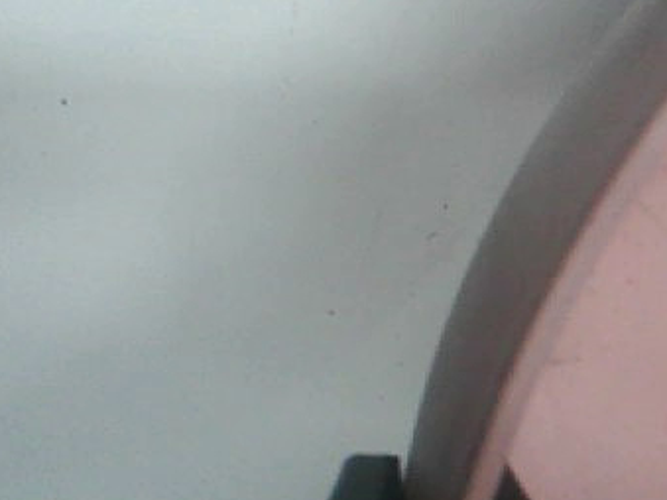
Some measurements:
Checking: how far is the point at 168,384 from the point at 24,380 (millimeters)? No need to be exact.
Around 30 millimetres, point to point.

Measure the point at 213,345 to the point at 424,46, straight line. Use millimeters. No need to be exact.
Approximately 84 millimetres.

Does the point at 213,345 lie beyond 500 millimetres of the camera? True or false?
false

Find the distance between the point at 311,105 and the camera. Use millimeters. No need to be exact.
Roughly 218 millimetres from the viewpoint.

What's the range from the camera to the point at 142,174 (millimeters)? No need to be exact.
About 206 millimetres.

